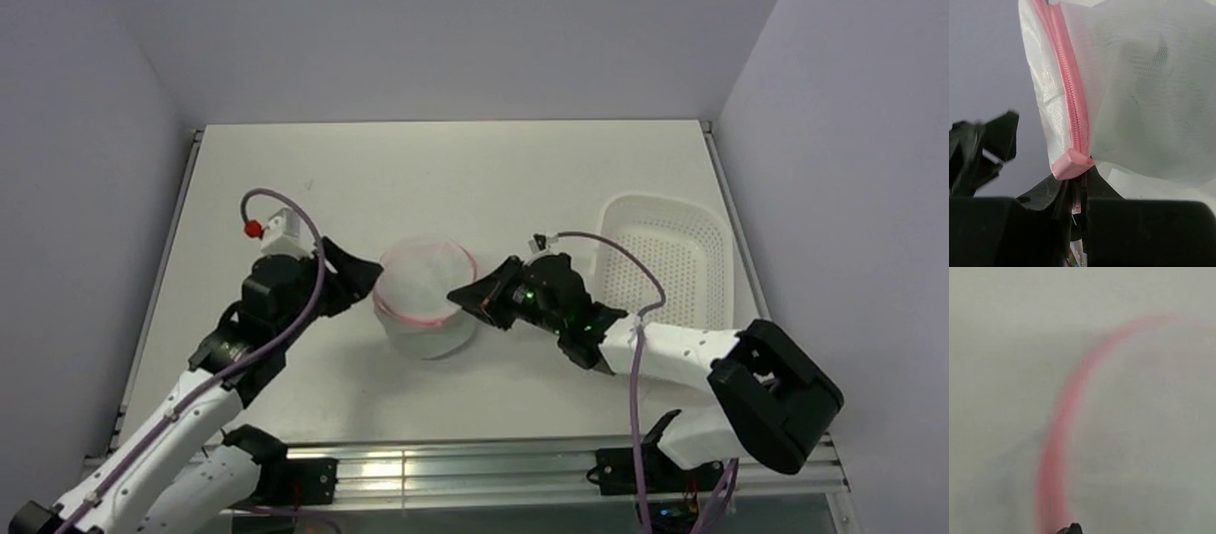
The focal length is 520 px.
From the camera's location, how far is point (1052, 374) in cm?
35.2

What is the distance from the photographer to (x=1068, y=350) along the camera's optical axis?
364 mm

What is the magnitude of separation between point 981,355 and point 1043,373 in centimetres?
3.9

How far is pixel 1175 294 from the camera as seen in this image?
0.428 meters

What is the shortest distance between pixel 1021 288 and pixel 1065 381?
2.48 inches

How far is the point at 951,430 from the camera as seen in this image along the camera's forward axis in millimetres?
311

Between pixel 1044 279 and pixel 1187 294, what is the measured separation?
5.05 inches

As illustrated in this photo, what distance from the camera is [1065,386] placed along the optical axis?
355 mm

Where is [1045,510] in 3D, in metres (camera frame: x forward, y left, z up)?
(0.324, 0.022, -0.068)

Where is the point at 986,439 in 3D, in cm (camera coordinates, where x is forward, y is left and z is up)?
(32.0, 5.4, -2.4)

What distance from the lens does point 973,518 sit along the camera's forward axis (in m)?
0.304

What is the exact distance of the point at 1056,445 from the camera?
0.339 metres

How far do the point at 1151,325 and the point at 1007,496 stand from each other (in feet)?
0.570

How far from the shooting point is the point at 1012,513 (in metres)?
0.315

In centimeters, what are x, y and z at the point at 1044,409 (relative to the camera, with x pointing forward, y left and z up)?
(34.3, 2.3, -0.6)

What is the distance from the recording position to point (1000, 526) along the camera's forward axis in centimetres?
31.0
